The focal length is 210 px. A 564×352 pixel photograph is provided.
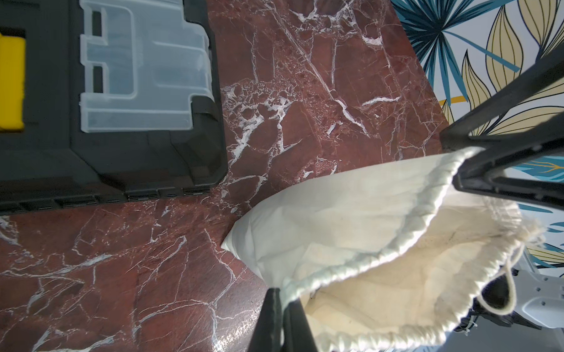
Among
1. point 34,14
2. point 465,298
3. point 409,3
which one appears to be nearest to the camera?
point 465,298

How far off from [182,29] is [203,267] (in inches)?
11.91

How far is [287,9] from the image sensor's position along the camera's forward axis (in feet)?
1.554

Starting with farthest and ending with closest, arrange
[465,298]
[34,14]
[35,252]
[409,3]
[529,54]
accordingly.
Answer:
[409,3], [529,54], [35,252], [34,14], [465,298]

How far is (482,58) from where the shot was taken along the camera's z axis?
1.720 feet

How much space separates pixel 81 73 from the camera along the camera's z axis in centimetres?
16.8

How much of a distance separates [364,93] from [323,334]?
0.508 metres

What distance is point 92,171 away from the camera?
171mm

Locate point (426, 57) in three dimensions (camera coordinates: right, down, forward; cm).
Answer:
(42.4, -32.7, 62.5)

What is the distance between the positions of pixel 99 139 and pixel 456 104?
799mm

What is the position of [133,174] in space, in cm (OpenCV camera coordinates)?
(-13.5, -0.1, 19.0)

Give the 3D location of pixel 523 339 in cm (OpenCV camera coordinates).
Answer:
(60.2, 38.2, 52.7)

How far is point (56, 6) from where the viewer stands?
0.170 meters

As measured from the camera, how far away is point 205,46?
0.209m

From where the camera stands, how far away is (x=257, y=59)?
0.428m

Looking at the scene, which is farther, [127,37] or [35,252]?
[35,252]

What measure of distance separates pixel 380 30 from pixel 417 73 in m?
0.150

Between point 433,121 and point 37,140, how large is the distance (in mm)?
729

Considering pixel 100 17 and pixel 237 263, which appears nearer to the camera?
pixel 100 17

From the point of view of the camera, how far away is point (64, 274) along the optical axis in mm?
281

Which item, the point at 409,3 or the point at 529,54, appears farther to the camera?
the point at 409,3

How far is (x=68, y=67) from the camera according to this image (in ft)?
0.545

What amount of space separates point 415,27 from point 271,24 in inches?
17.81
